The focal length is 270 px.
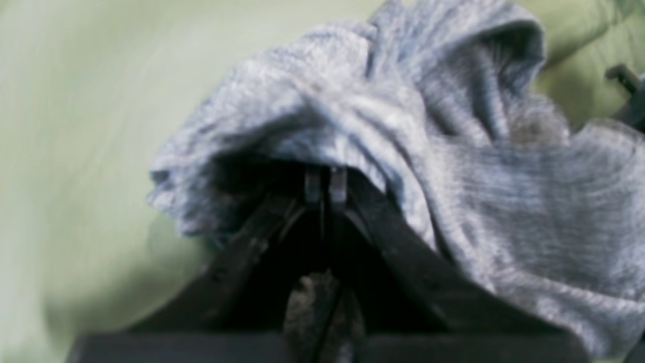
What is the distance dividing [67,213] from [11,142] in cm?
4.1

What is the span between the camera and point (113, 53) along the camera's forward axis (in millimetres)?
135

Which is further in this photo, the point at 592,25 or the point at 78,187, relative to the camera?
the point at 592,25

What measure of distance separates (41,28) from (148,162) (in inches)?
3.46

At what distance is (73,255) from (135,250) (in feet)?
0.076

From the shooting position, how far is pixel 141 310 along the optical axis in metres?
0.113

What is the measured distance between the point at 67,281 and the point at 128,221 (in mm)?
31

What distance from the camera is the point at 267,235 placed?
73 millimetres

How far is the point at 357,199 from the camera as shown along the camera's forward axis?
0.279 ft

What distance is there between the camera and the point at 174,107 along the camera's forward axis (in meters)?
0.135

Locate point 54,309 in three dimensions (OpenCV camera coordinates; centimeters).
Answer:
(-10.8, 4.9, 10.6)

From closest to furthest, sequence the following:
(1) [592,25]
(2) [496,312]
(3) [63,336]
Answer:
(2) [496,312]
(3) [63,336]
(1) [592,25]

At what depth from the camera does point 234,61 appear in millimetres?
148

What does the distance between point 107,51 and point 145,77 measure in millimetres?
23

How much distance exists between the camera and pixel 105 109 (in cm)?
12.8

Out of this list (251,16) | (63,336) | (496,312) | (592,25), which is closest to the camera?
(496,312)

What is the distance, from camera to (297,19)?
163 mm

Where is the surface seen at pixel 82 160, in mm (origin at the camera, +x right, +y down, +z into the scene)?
(-109, -11, 121)

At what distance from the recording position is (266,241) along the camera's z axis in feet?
0.233

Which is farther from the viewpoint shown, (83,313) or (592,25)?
(592,25)

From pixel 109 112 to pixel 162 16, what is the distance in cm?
6.0

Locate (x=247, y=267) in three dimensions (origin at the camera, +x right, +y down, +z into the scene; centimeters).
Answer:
(-1.9, 1.9, 6.3)
